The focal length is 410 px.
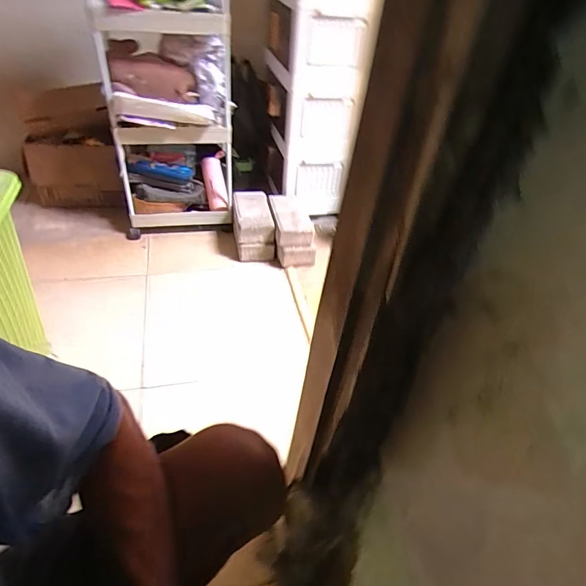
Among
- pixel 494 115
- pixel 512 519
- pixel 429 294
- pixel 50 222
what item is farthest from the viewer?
pixel 50 222

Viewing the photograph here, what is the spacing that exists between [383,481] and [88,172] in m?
1.397

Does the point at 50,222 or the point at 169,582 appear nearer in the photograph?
the point at 169,582

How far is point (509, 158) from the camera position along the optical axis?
0.204 meters

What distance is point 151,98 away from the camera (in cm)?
110.4

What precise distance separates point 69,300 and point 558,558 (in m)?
1.149

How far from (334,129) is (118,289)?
2.541 feet

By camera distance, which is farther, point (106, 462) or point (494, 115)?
point (106, 462)

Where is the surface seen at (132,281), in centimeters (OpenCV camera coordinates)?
(-45.4, -3.2, 116.8)

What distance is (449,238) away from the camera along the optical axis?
0.253 metres

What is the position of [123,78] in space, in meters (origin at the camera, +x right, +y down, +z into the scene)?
(-0.452, -0.572, 1.107)

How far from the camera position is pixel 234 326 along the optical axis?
4.143 feet

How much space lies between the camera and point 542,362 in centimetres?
20.8

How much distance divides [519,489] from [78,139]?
5.129ft

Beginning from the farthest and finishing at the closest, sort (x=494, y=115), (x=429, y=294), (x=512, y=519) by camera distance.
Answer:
(x=429, y=294) → (x=512, y=519) → (x=494, y=115)

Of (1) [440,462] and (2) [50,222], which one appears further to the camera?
(2) [50,222]

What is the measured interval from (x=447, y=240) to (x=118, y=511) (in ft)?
1.039

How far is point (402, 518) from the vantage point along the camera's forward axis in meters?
0.363

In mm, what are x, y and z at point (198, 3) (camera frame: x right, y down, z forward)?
(-231, -704, 1008)

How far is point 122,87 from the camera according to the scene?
3.629 feet

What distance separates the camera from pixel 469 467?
0.881 ft

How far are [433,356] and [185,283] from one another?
102.1 centimetres

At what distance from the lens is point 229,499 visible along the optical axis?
1.318 feet
